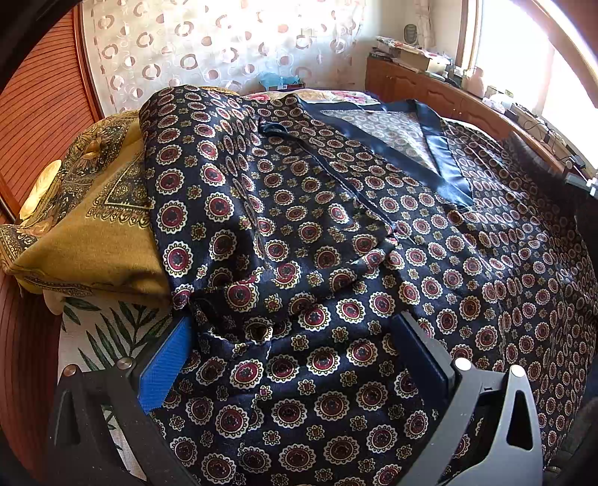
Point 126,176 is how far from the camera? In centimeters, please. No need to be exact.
About 10 cm.
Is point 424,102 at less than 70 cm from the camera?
Nope.
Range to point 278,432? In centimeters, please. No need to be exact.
About 8 cm.
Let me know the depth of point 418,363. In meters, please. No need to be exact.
About 0.07 m.
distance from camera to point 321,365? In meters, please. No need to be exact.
About 0.10 m.
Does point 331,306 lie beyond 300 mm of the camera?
Nope.
